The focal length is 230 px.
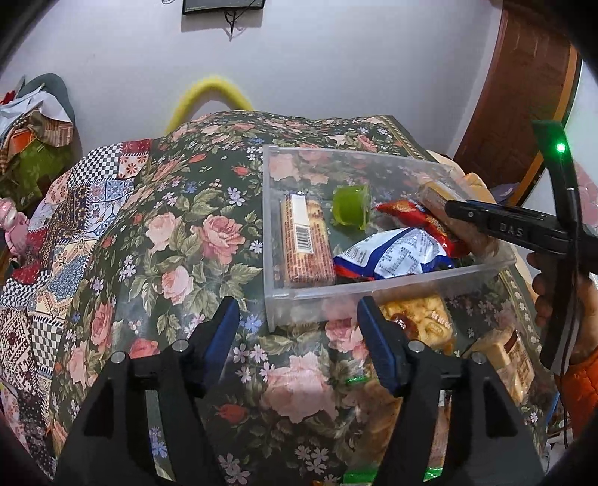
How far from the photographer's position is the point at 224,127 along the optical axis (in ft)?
1.280

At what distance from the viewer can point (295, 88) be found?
1.117 meters

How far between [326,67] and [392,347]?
4.710ft

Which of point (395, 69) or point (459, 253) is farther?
point (395, 69)

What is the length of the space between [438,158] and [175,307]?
56.4 cm

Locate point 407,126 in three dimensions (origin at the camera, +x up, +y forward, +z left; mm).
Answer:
(918, 1523, -860)

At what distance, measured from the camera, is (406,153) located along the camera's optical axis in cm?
43.0

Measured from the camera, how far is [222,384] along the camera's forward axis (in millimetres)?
150

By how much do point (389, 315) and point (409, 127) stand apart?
1.875m

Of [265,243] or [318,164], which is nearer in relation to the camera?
[265,243]

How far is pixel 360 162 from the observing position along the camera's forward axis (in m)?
0.238

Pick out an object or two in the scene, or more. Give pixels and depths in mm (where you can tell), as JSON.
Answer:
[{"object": "red packet", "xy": [419, 221], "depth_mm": 214}, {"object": "green jelly cup", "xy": [351, 205], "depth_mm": 227}, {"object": "clear plastic box", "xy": [396, 290]}, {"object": "checked biscuit pack", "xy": [304, 239], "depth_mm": 202}, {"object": "blue-white packet", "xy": [392, 254], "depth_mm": 169}]

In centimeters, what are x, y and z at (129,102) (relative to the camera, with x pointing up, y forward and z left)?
(75.8, 81.5, 92.3)

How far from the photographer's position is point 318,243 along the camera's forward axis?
205 millimetres

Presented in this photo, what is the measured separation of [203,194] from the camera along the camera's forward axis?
24.8cm

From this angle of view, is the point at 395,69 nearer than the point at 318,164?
No

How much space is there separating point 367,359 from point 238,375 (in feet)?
0.344

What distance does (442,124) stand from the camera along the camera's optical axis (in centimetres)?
156.4
